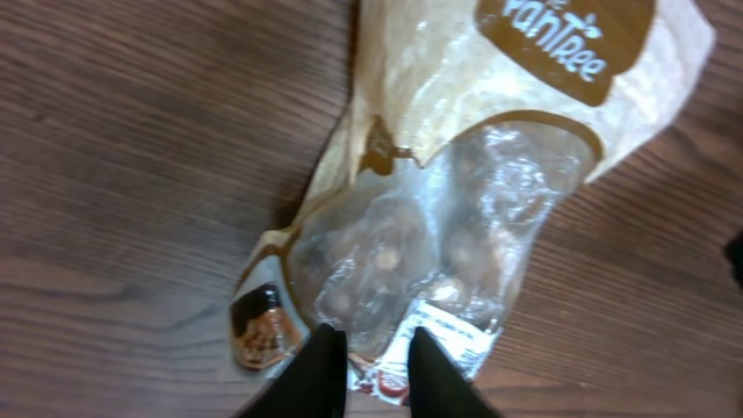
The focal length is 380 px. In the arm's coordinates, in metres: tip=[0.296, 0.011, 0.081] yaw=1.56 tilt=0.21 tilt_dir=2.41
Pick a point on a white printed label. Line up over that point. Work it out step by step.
White printed label: at (466, 343)
Going straight down, the gripper lands at: (350, 255)
Offset right in the image ≈ 0.050 m
Offset up in the image ≈ -0.044 m
Image right, in the arm's axes = (cos(yaw), sin(yaw)) = (cos(1.56), sin(1.56)) = (0.011, 1.000)
Image up, in the arm's axes = (-sin(yaw), cos(yaw)) = (-1.000, 0.011)
Move = offset right · image right + offset up · image up = 0.050 · (0.011, 1.000) + (-0.044) · (-1.000, 0.011) = (0.045, 0.050) m
Target = tip + move = (0.296, 0.011) + (0.045, 0.050) = (0.341, 0.061) m
Length of the move = √(0.045² + 0.050²) = 0.067 m
Lined up before the move (within 0.02 m)? 0.067 ≥ 0.02, so no
